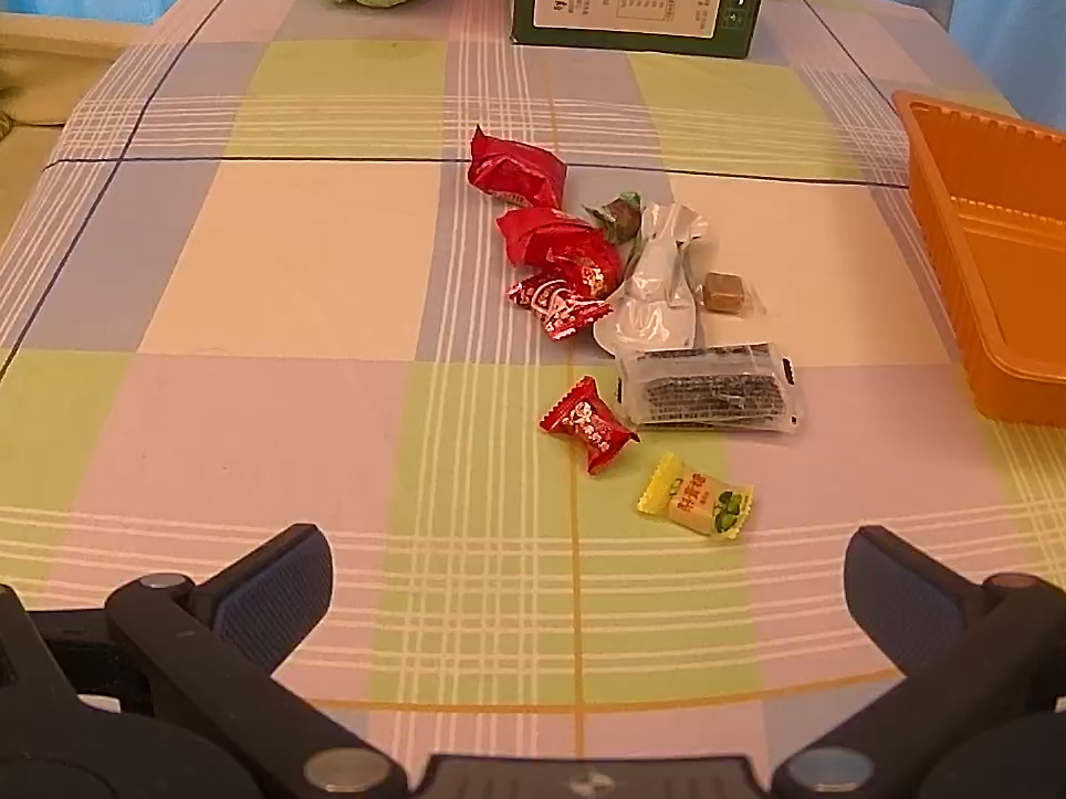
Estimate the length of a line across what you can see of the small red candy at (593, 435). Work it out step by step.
True span ≈ 3.7 cm
Edges: (562, 398), (614, 460)
Apparent span = √((614 - 562)² + (460 - 398)²) = 81 px
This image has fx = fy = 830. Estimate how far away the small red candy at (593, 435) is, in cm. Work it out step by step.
Depth = focal length × true span / apparent span = 830 × 3.7 / 81 = 37.9 cm
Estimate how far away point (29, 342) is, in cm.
36.7
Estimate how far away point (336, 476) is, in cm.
34.4
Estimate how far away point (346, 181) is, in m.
0.49
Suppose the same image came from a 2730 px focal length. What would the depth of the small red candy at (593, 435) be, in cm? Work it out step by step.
Depth = focal length × true span / apparent span = 2730 × 3.7 / 81 = 124.7 cm
